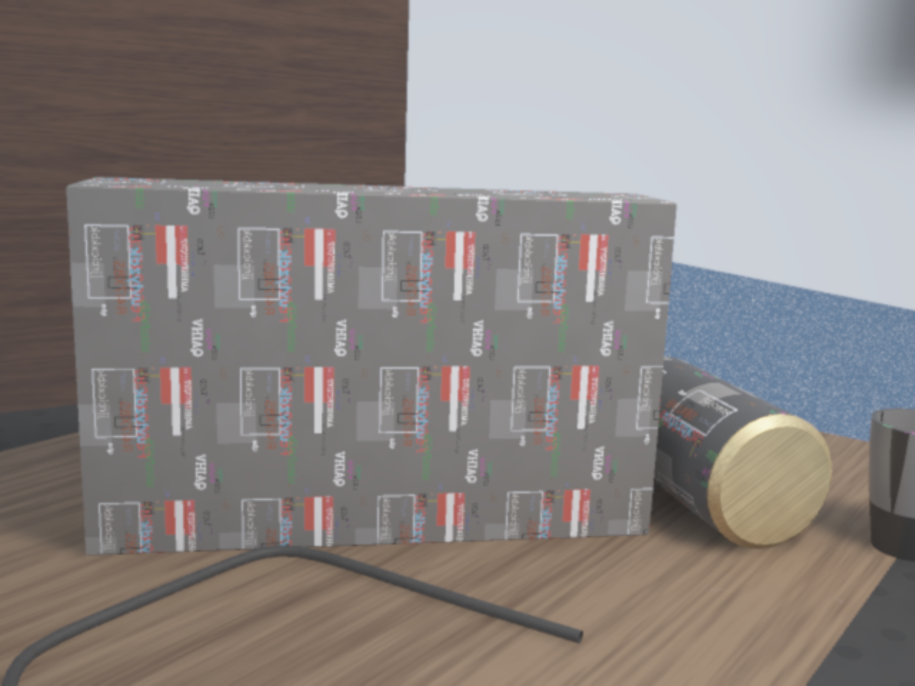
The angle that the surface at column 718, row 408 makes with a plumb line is 63°.
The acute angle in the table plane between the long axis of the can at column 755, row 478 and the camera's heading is 16°.
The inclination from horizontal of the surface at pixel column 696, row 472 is 85°.
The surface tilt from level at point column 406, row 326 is 90°.
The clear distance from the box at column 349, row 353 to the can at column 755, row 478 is 0.8 cm.
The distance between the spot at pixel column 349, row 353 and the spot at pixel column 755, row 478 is 19.3 cm.
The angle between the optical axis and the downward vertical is 77°.
